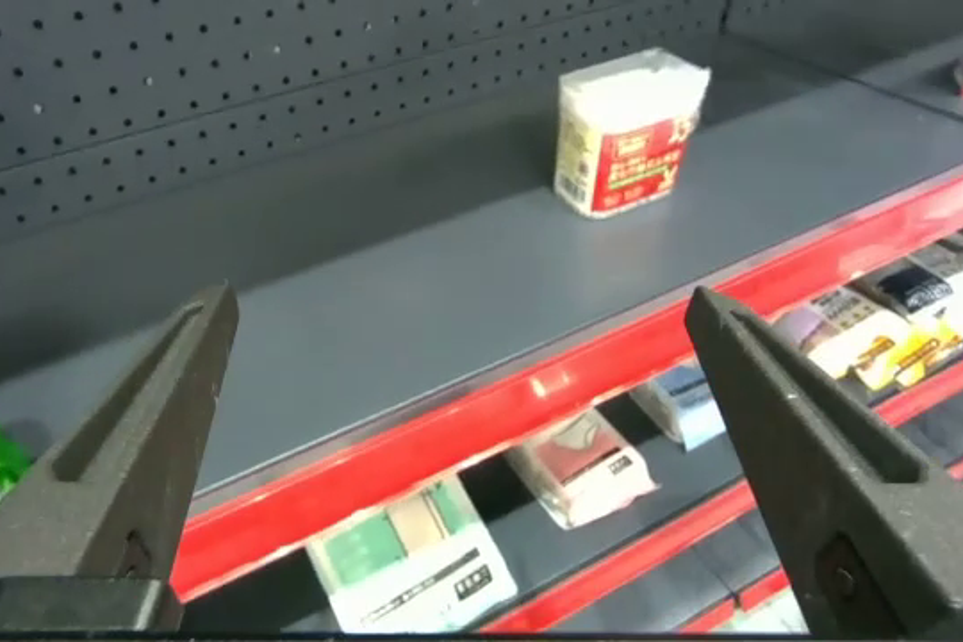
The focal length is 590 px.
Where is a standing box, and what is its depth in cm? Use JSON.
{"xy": [630, 132], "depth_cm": 34.5}
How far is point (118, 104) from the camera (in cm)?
42.5
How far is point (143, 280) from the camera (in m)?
0.40
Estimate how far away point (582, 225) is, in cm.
38.9
